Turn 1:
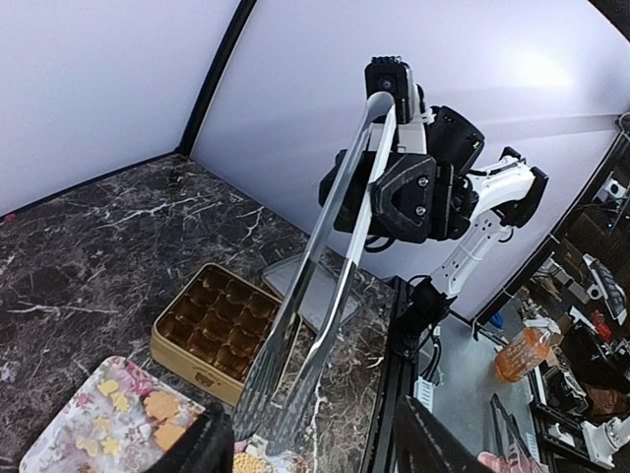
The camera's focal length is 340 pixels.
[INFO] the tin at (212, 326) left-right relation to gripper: left
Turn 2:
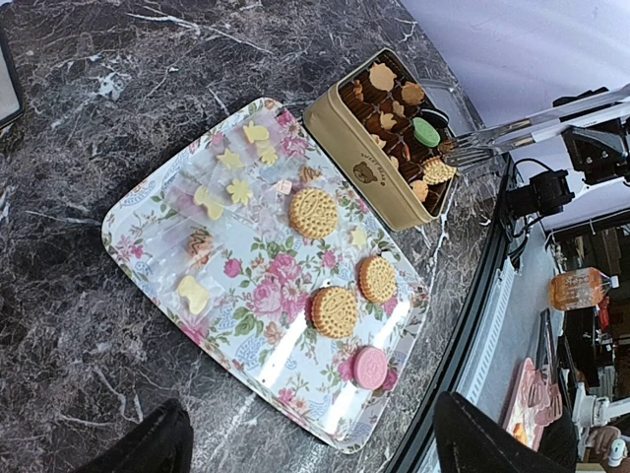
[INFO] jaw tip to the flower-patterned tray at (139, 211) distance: 0.196 meters
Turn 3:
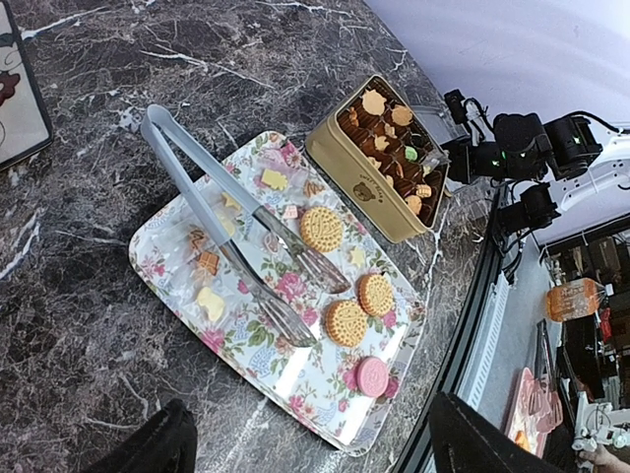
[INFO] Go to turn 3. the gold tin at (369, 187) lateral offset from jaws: 0.068 meters to the right
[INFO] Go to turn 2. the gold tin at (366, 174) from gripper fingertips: 0.293 meters
